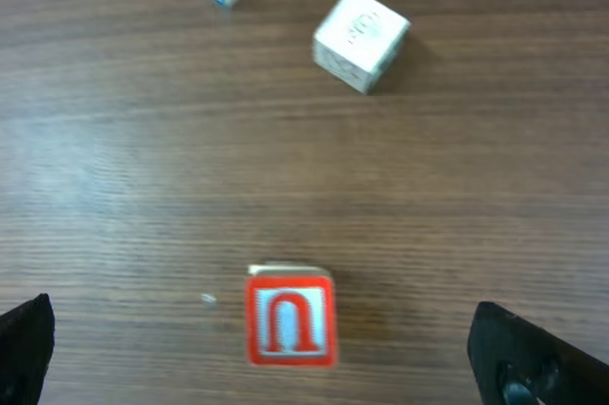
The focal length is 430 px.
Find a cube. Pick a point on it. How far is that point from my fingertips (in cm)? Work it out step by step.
Where the fingertips would meet: at (260, 322), depth ≈ 9.5 cm
Cube: at (361, 32), depth ≈ 19.4 cm
Ahead = object depth - fingertip depth = 19.4 - 9.5 = 9.9 cm
Right of the fingertips ≈ 4.5 cm
Down from the fingertips ≈ -9.4 cm
Distance = √(ahead² + right² + down²) = √(9.9² + 4.5² + (-9.4)²) = 14.4 cm
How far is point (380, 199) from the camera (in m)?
0.21
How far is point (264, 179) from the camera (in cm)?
21.9
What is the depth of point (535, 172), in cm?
20.4
